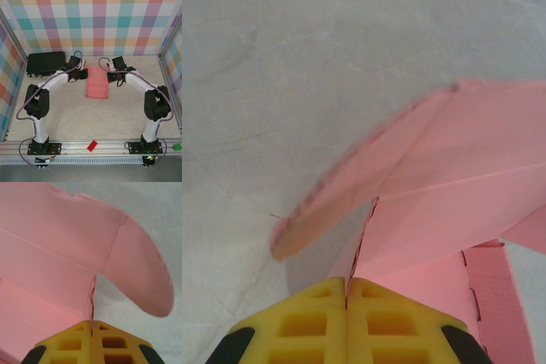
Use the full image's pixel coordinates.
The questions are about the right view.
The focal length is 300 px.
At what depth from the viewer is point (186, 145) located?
7.23 inches

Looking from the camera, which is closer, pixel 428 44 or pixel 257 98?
pixel 257 98

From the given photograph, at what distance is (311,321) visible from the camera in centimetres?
7.0

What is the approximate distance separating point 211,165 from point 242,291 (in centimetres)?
8.3

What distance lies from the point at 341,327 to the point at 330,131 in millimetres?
180

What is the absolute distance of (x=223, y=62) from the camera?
0.20 metres

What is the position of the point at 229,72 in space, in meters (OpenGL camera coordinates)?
(-0.095, 0.078, -0.204)

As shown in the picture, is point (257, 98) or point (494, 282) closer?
point (257, 98)

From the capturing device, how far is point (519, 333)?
0.754 feet

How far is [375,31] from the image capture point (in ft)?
0.87

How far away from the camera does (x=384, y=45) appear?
26.6 centimetres

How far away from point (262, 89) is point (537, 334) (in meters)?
0.31

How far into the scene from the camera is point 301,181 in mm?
211

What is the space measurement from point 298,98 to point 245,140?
2.05 inches

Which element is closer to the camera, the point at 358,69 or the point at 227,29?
the point at 227,29

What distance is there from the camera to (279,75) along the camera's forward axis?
0.720ft

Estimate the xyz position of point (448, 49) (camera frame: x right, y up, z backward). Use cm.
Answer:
(8.3, 13.0, -29.8)
